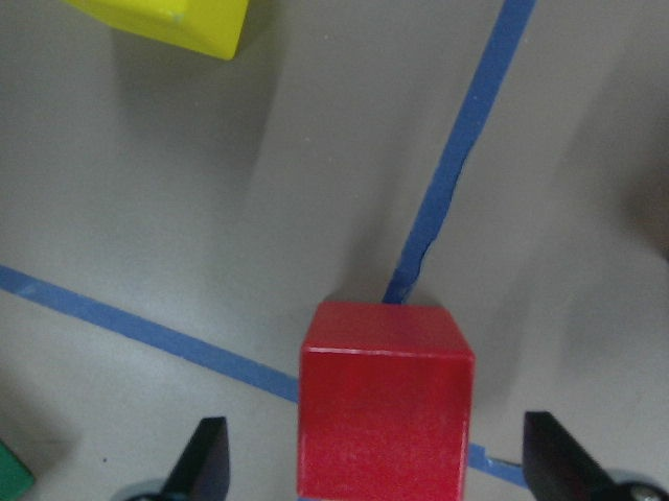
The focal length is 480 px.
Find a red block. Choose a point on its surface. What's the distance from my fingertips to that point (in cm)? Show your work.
Where the fingertips would meet: at (373, 428), depth ≈ 16.0 cm
Red block: at (387, 373), depth ≈ 13.4 cm
Forward = object depth - fingertip depth = 13.4 - 16.0 = -2.6 cm
Right of the fingertips ≈ 0.2 cm
Down from the fingertips ≈ -2.5 cm
Distance = √(forward² + right² + down²) = √((-2.6)² + 0.2² + (-2.5)²) = 3.6 cm
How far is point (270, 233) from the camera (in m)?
0.18
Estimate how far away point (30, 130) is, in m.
0.18
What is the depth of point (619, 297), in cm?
17.4
